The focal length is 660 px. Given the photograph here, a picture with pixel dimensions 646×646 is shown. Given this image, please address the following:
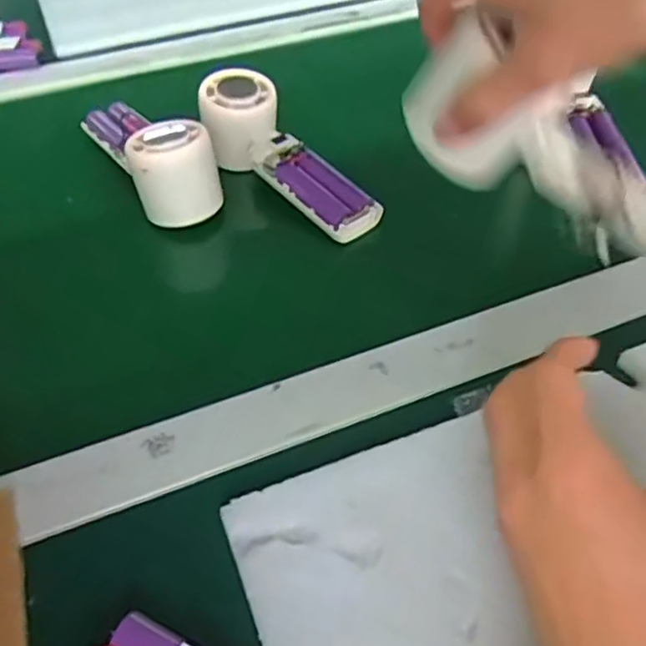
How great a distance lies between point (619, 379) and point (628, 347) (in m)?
0.019

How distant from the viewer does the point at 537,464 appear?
23.3 cm

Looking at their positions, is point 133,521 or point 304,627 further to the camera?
point 133,521

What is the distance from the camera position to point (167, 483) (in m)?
0.320

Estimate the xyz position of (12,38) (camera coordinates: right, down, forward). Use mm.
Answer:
(-289, -265, 616)

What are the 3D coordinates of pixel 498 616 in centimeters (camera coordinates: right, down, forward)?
(7.0, 11.7, 26.2)

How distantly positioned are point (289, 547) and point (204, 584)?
39mm

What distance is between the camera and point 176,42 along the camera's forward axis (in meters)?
0.648

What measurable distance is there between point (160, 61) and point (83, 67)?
7.0cm

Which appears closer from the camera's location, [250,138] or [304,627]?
[304,627]

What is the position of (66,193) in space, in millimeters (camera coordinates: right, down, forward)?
(-191, -96, 490)

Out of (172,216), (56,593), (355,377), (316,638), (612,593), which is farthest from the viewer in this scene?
(172,216)

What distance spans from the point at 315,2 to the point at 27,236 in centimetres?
41.5

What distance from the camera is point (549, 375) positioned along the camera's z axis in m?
0.243

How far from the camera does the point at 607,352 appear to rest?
1.188ft

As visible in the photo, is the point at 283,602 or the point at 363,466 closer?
the point at 283,602

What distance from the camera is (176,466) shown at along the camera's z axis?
1.066ft

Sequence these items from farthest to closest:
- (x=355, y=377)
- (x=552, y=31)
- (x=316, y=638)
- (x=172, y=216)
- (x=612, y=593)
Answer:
(x=172, y=216), (x=355, y=377), (x=316, y=638), (x=552, y=31), (x=612, y=593)

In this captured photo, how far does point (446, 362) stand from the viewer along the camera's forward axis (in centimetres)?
36.8

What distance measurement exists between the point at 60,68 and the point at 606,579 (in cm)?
60.4

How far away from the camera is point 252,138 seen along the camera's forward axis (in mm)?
472

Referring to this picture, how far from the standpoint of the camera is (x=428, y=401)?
1.147 ft

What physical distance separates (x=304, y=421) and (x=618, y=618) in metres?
0.177
